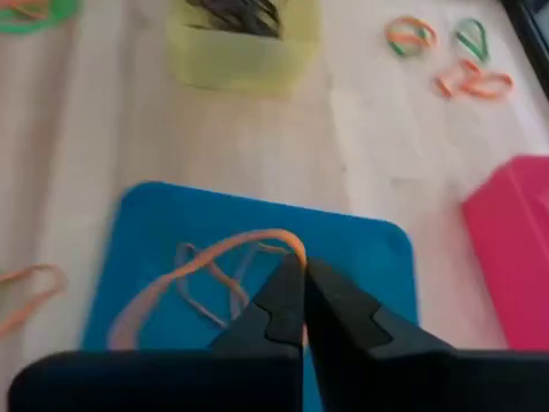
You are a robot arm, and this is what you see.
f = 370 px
> The yellow basket at (243, 48) from pixel (259, 139), distance? A rough figure will do.
Around 75 mm
> How far are pixel (508, 205) and pixel (510, 251) from each other? A rough figure will do.
Around 37 mm
> how far between pixel (26, 94) and pixel (300, 153)
A rough figure will do.
Around 225 mm
